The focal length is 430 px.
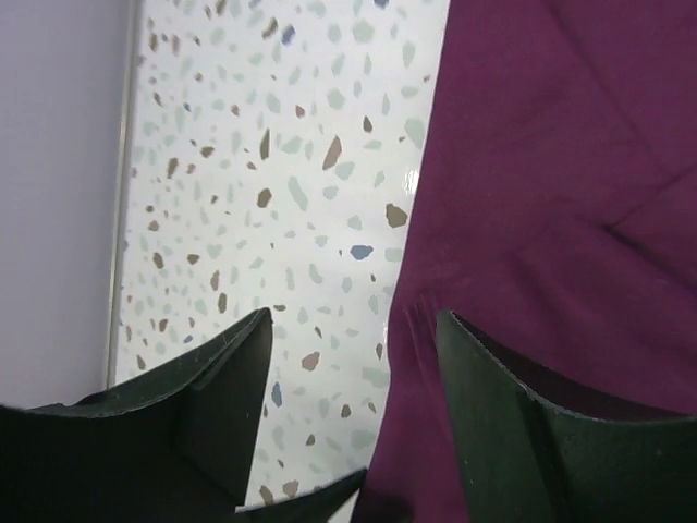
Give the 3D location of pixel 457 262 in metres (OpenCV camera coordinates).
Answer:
(0.064, -0.004, 0.272)

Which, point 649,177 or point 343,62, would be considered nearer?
point 649,177

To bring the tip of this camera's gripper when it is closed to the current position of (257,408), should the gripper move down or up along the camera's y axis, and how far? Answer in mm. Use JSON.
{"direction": "down", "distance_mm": 24}

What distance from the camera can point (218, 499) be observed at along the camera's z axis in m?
0.09

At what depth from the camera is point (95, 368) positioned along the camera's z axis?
59.3cm

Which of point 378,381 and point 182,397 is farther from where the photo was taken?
point 378,381

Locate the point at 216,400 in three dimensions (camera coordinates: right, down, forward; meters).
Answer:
(-0.030, 0.028, 0.091)

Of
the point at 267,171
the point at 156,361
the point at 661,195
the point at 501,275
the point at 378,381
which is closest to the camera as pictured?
the point at 661,195

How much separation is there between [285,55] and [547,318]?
0.938ft

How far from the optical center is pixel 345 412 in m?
0.34

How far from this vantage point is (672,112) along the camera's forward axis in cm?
21.0

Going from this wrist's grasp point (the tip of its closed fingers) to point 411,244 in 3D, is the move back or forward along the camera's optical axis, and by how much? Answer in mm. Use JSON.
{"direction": "forward", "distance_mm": 136}

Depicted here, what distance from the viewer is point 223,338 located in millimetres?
113

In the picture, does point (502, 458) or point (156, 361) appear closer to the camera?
point (502, 458)

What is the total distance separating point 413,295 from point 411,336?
0.097ft

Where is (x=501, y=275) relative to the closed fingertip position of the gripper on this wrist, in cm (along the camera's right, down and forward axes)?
(8.8, -1.4, 10.8)

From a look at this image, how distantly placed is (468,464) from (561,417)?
5.6 centimetres

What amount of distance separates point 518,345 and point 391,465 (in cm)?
10.5

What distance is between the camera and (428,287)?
27.9 cm

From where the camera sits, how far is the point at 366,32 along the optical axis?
0.31 metres

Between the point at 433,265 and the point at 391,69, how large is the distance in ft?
0.46

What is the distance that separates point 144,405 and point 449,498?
0.22m

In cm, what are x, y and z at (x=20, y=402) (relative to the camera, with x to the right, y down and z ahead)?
(-42.1, 16.8, 52.9)

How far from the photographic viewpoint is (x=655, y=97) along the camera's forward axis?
0.701ft

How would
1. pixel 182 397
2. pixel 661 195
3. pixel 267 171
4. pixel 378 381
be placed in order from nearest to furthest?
1. pixel 182 397
2. pixel 661 195
3. pixel 378 381
4. pixel 267 171

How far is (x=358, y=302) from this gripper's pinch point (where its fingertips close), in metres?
0.17

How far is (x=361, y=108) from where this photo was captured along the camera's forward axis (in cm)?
31.4
